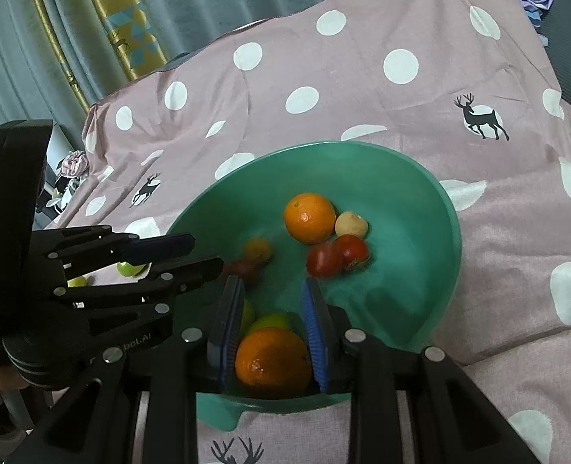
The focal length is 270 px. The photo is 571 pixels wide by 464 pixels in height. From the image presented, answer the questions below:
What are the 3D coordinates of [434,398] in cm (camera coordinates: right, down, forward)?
(3.9, 4.4, 5.1)

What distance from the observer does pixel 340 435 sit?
0.408ft

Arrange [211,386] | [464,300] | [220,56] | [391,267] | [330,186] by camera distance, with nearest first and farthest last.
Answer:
[211,386] < [464,300] < [391,267] < [330,186] < [220,56]

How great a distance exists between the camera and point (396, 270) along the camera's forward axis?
7.60 inches

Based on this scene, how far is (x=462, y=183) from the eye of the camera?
0.750 ft

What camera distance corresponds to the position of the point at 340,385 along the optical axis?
2.71 inches

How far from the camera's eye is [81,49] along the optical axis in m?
0.662

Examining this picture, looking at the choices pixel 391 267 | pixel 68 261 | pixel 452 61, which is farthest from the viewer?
pixel 452 61

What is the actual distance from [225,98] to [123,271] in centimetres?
43.3

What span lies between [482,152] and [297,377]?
0.328 m

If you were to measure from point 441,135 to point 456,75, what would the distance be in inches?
5.40

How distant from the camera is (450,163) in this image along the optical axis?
0.258 m

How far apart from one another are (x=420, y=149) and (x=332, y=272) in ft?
0.661

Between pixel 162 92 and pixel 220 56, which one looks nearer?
pixel 220 56

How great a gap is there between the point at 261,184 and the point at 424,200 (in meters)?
0.145

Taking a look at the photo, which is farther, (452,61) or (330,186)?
(452,61)

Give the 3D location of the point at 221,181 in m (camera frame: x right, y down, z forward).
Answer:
(-0.057, -0.045, 0.230)

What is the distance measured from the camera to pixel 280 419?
142 mm

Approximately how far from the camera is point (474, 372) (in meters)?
0.121

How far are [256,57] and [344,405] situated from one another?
0.608 metres

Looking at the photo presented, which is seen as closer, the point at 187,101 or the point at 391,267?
the point at 391,267

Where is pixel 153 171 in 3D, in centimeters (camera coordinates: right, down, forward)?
(-28.9, -13.2, 52.3)

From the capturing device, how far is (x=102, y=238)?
0.151 meters
